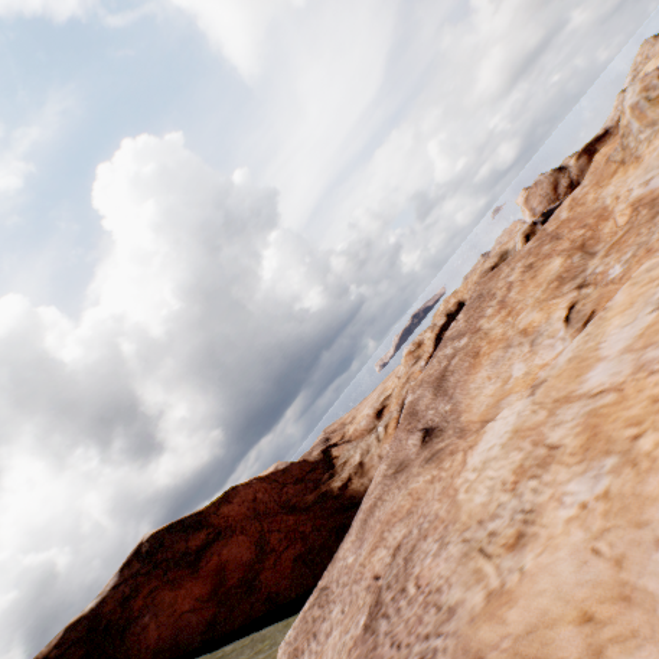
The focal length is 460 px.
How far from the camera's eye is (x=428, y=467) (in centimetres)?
1276

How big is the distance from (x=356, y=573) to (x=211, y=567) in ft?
56.9

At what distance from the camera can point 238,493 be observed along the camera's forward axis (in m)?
27.9

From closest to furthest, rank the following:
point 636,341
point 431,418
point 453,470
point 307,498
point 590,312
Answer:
point 636,341 → point 453,470 → point 590,312 → point 431,418 → point 307,498

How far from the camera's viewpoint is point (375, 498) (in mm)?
14759

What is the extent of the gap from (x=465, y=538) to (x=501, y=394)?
7962 millimetres

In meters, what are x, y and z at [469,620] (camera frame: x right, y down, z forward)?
(1.68, 3.54, 5.38)

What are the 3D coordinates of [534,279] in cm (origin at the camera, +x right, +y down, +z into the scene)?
(877, -203, 2088)

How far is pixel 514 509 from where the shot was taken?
6.75 metres

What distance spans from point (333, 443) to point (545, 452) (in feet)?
115

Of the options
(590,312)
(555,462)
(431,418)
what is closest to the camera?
(555,462)

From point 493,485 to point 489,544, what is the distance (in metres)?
1.39

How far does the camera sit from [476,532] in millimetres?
7107

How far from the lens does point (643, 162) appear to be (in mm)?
20819

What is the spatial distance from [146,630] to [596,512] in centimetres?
2355

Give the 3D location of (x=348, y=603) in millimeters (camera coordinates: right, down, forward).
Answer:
(393, 5913, 9422)

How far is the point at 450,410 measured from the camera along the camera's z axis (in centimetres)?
1667

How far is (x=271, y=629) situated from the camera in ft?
59.7

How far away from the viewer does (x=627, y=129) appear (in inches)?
895

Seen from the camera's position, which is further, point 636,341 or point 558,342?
point 558,342

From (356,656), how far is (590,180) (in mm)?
26168

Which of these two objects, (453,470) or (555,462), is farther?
(453,470)

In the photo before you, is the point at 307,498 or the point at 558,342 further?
the point at 307,498
